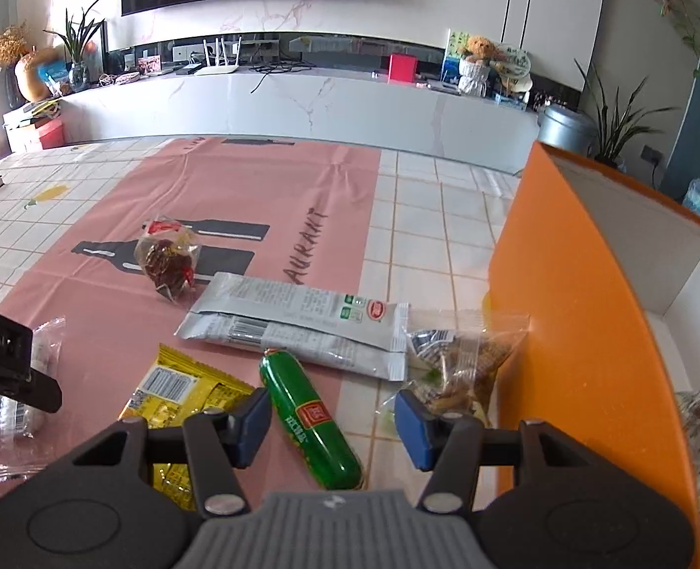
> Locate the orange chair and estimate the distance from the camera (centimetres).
can't see any orange chair
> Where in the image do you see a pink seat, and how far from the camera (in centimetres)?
not in the image
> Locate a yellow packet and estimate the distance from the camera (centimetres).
(177,392), 17cm
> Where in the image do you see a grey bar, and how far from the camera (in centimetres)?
(291,327), 22cm
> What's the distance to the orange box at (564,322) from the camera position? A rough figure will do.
15cm
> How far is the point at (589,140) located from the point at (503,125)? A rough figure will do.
40cm
